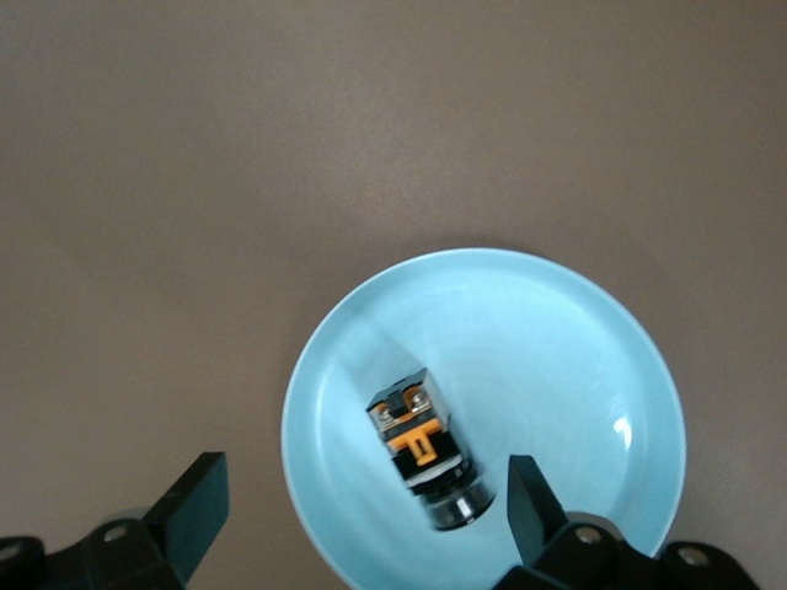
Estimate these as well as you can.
For the next grasp on the light blue plate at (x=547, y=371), shift left or shift right?
right
Does the robot need to move its hand up or down, as its camera sees things, to point at the light blue plate?
up
Distance the end effector must still advance to come level with the light blue plate? Say it as you would aloud.
seven centimetres
